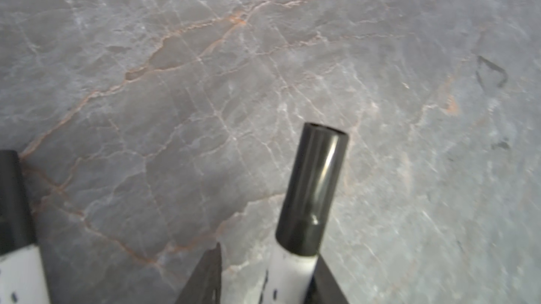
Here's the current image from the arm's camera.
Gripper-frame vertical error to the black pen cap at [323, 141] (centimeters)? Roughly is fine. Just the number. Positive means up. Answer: 5
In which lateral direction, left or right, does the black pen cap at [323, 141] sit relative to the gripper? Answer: right
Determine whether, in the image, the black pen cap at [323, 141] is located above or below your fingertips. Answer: above
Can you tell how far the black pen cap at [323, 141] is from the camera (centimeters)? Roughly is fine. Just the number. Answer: 7
